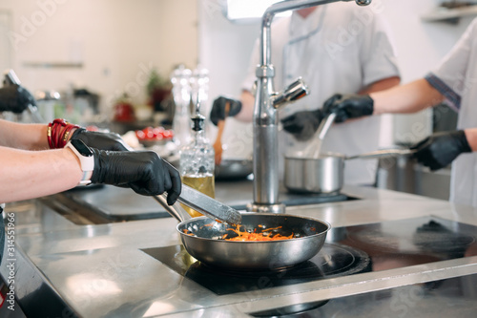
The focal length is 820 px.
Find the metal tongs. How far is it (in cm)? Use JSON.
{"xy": [200, 206], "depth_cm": 148.8}
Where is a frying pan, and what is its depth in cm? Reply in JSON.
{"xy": [249, 250], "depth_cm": 139.4}
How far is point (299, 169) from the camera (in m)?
2.214
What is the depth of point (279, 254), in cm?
140.9
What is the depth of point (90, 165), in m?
1.387
